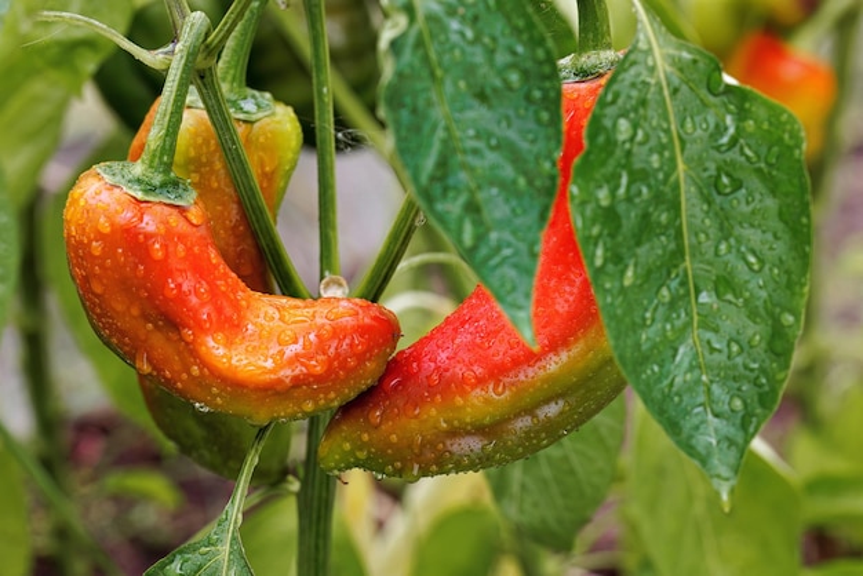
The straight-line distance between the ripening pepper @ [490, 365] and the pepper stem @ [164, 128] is 10 cm.
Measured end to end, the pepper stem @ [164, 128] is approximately 5 cm.
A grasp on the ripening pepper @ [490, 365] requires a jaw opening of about 4 cm.
